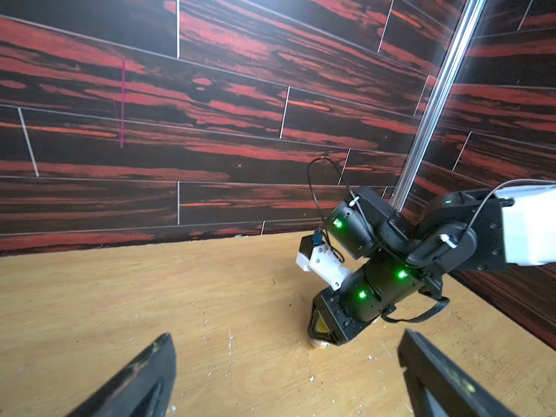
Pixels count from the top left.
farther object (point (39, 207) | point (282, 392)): point (39, 207)
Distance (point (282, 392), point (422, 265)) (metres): 0.254
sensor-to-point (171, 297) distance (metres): 0.432
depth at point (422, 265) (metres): 0.218
